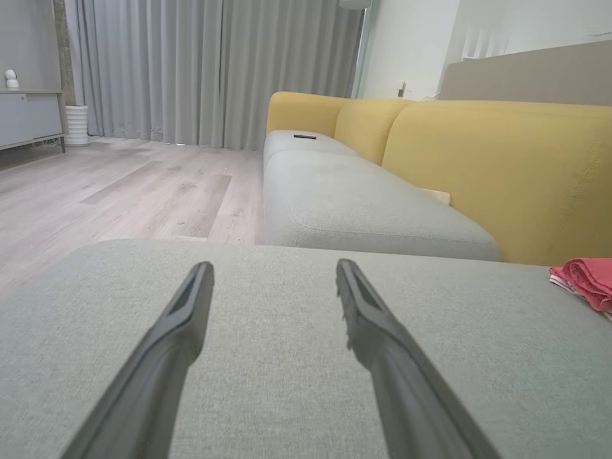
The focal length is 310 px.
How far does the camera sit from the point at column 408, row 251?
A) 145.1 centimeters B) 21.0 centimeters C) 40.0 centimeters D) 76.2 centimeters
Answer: D
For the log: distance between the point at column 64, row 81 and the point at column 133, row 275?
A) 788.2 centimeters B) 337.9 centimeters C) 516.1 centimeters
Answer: B
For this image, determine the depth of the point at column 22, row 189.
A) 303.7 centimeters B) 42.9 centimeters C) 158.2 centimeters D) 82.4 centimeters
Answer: C
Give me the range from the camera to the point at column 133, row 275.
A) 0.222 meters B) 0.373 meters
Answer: B
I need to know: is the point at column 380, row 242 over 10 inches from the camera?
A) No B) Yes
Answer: B
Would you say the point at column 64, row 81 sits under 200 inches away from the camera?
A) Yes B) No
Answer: A
